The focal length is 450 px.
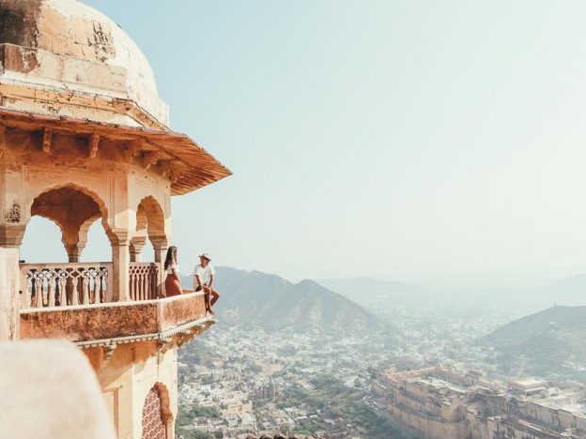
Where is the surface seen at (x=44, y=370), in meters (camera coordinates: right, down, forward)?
(-0.60, 0.36, 1.03)

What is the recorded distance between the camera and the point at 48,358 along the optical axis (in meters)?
1.05

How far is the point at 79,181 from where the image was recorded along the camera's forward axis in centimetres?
775

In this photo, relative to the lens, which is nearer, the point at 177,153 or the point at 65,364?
the point at 65,364

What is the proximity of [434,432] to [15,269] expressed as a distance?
272 feet

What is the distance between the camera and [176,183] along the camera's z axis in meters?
11.5

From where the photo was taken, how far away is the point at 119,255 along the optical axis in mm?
8100

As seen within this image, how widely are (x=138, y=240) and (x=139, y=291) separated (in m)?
1.81

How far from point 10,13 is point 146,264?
549cm

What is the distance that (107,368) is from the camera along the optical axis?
24.7ft

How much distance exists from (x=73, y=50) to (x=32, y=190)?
10.3ft

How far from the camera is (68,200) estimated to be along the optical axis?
12773mm

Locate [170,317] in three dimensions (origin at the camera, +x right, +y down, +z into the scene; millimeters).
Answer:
(-2225, 1766, 7915)

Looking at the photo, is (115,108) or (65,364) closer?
(65,364)

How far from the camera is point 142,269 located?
8965mm

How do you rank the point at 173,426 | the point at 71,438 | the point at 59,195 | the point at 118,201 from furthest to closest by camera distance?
1. the point at 59,195
2. the point at 173,426
3. the point at 118,201
4. the point at 71,438

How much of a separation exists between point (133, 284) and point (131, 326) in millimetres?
1483

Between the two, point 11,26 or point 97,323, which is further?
point 11,26

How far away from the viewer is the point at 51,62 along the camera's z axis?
325 inches

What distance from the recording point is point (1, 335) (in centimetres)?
188

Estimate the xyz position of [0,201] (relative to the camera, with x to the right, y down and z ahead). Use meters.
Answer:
(-4.82, -0.30, 7.05)

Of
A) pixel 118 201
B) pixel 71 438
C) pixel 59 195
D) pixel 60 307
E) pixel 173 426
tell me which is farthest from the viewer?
pixel 59 195

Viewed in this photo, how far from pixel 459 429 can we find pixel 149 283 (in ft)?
250
